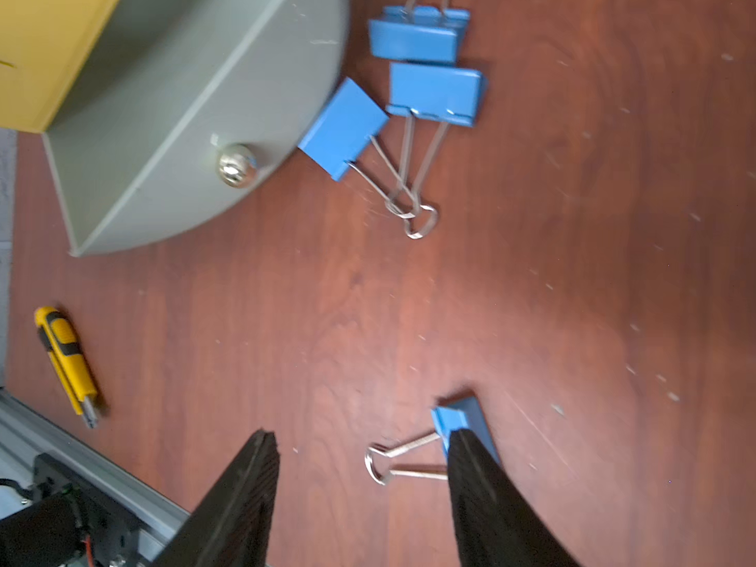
[request] I'm aiming for the blue binder clip @ (417,32): left or right from here?
[reply] right
[request] How far ahead along the tool axis is the blue binder clip @ (417,32) from the TCP?
[reply] 16.1 cm
